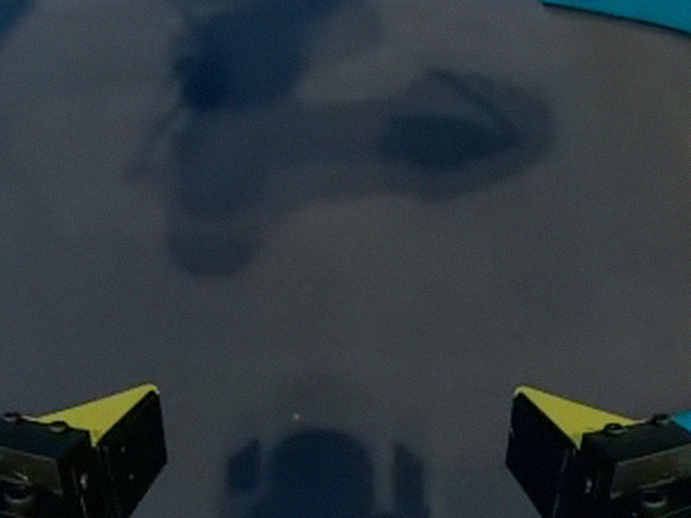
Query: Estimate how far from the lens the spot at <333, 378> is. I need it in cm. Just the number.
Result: 31.4
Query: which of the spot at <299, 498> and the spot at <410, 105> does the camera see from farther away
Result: spot at <410, 105>
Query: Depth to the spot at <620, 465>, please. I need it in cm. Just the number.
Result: 6.7
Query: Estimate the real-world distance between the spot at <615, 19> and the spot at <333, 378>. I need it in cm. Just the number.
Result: 46.6
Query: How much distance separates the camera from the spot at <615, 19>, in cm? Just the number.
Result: 42.6
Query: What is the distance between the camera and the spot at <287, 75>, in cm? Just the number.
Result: 38.3
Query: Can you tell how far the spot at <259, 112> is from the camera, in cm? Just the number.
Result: 37.1
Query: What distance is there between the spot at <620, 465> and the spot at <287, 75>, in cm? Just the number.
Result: 37.9
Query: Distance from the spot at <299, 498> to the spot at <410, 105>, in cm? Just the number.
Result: 30.5
